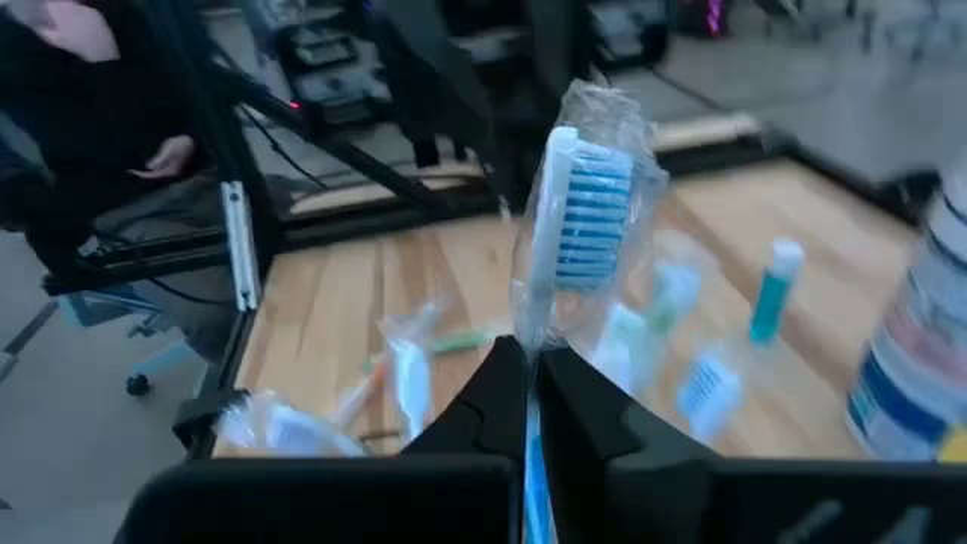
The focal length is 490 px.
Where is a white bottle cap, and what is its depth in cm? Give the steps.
Location: (787, 250)
Endpoints: (786, 276), (789, 240)
Apparent size = √((789 - 786)² + (276 - 240)²) = 36 px
Actual size ≈ 2.9 cm
Distance = focal length · actual size / apparent size = 490 · 2.9 / 36 = 39.5 cm
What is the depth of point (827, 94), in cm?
321.0
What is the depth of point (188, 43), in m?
0.485
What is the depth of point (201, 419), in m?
0.421
